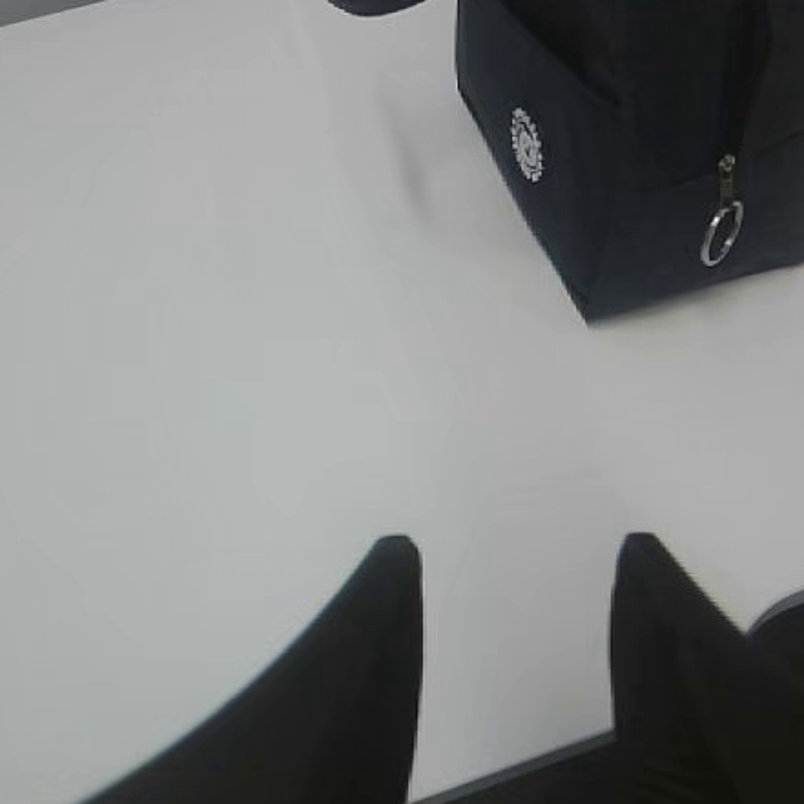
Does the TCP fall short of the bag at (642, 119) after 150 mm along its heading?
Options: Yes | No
Yes

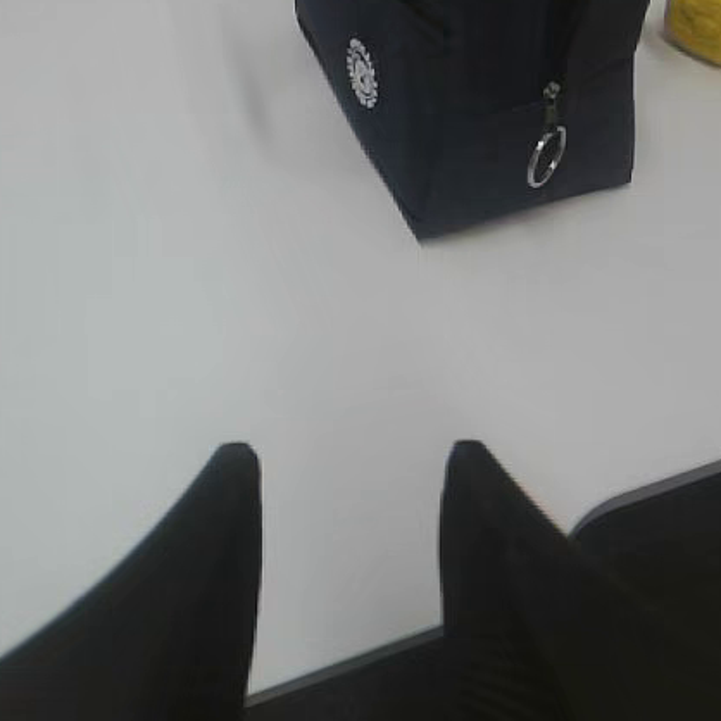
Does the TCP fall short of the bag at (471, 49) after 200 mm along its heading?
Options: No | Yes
Yes

